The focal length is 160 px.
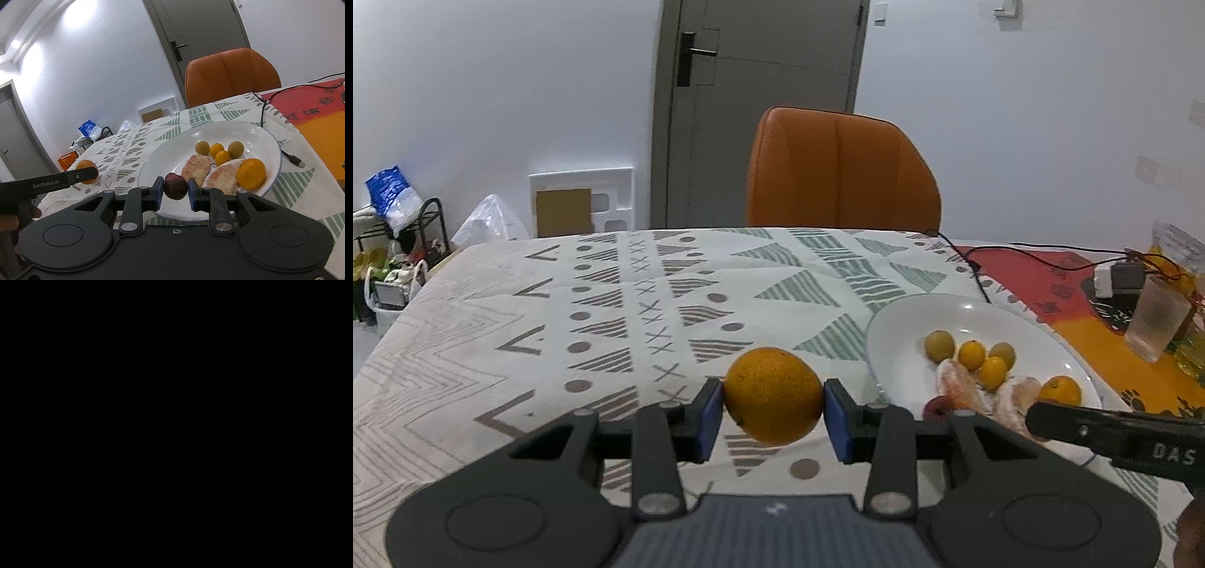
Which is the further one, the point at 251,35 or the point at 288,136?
the point at 251,35

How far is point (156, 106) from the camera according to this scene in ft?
5.713

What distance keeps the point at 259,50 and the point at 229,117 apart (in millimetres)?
1322

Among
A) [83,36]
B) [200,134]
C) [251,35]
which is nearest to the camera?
[200,134]

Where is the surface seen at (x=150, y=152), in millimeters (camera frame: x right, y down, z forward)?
(-62, 23, 370)

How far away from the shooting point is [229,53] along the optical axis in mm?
702

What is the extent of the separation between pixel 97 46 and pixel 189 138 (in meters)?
1.837

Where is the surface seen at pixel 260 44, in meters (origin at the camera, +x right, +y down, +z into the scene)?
(0.758, -0.889, 1.124)

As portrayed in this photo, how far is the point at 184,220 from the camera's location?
0.143 m

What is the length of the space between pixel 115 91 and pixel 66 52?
93.2 cm

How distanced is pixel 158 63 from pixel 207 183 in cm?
161.9

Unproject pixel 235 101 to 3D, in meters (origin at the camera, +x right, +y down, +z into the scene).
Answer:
(0.181, -0.126, 0.461)

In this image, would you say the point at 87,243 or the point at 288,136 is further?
the point at 288,136

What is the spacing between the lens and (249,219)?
0.202ft

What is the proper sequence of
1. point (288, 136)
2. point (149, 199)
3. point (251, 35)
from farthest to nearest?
point (251, 35)
point (288, 136)
point (149, 199)

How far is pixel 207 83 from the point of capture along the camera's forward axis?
2.296ft

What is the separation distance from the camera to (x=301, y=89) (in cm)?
38.9

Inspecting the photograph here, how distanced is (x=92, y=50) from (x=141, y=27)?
0.646 metres

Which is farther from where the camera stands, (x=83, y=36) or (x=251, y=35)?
(x=83, y=36)

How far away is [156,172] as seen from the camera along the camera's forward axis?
255mm

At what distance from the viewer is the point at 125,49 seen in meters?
1.472

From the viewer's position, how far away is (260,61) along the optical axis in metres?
0.630

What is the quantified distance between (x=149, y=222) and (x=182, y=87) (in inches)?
63.22
